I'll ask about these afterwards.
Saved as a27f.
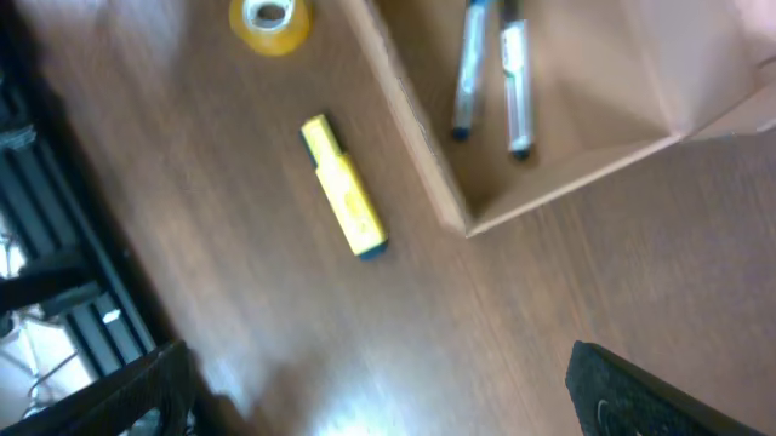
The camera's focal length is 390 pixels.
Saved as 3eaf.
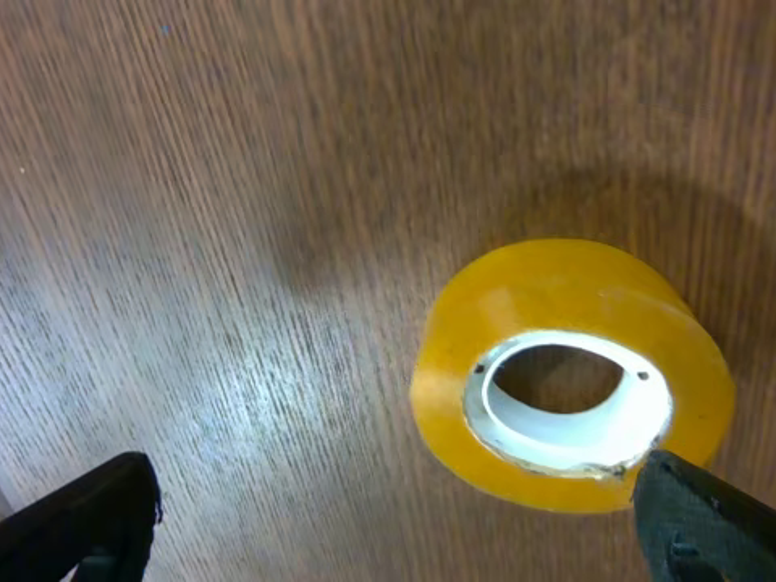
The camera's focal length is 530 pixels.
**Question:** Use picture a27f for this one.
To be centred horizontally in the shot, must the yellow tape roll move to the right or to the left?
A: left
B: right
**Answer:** B

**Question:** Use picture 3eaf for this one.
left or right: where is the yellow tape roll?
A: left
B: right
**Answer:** B

